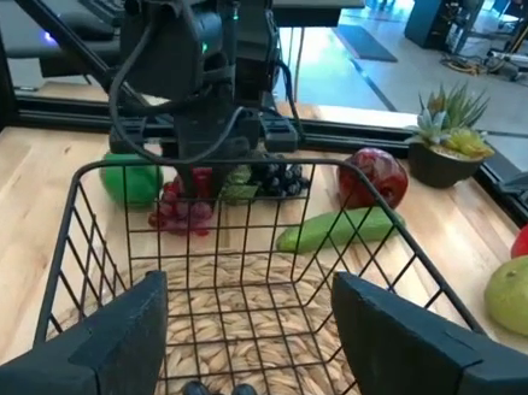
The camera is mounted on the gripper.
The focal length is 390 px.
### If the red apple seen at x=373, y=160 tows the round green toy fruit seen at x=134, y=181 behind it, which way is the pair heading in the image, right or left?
right

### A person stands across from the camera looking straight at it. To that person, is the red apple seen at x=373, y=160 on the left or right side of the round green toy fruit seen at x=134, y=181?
left

